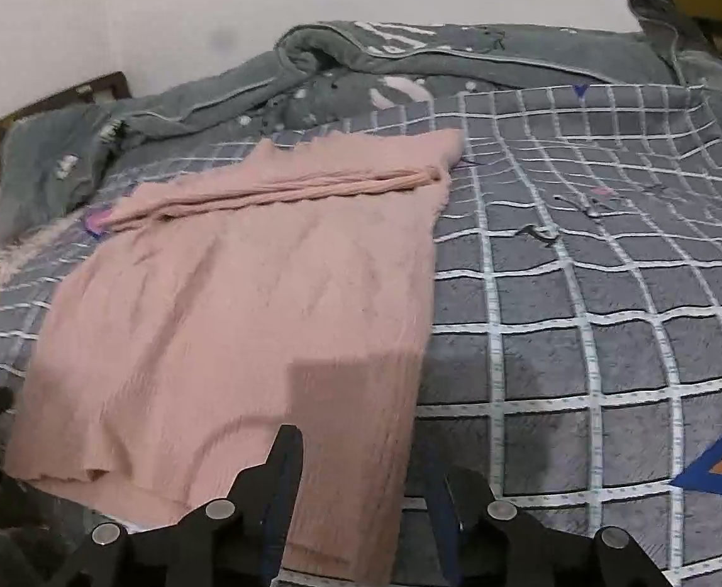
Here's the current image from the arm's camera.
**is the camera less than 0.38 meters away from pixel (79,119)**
no

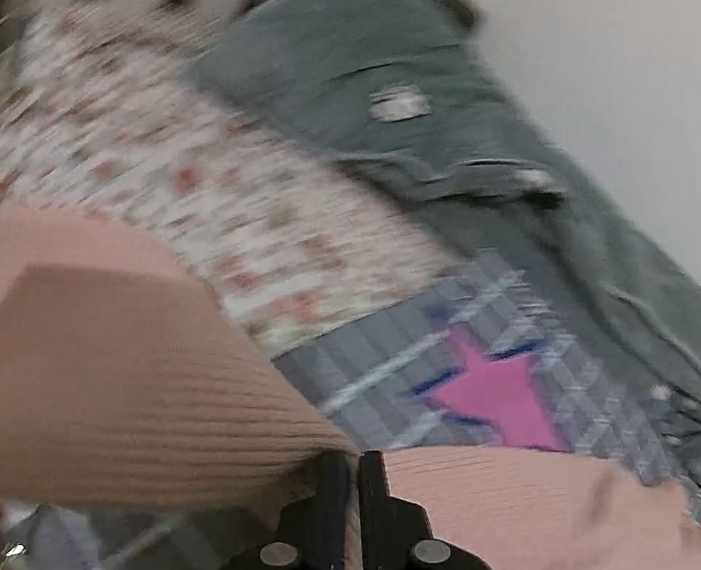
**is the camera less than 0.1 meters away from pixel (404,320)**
no

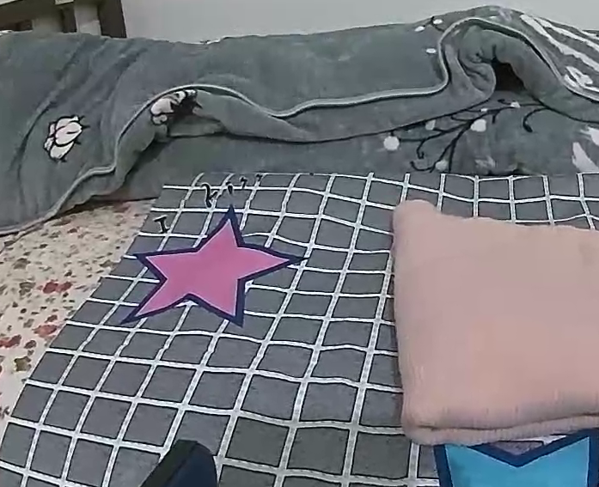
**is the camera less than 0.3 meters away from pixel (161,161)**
no

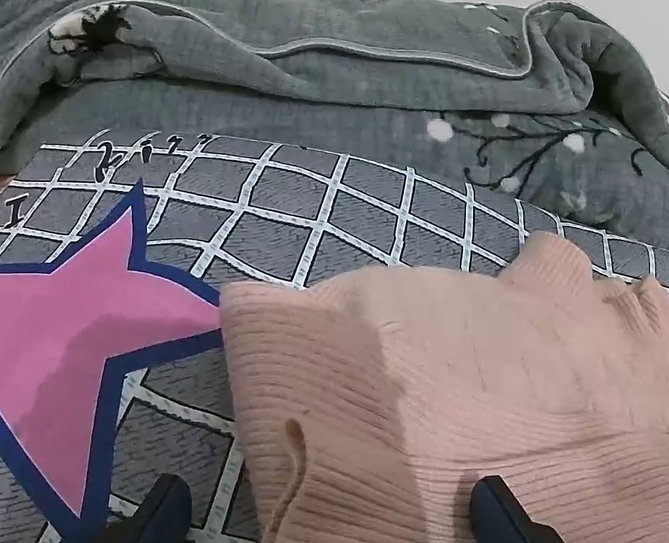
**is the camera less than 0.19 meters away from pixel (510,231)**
no

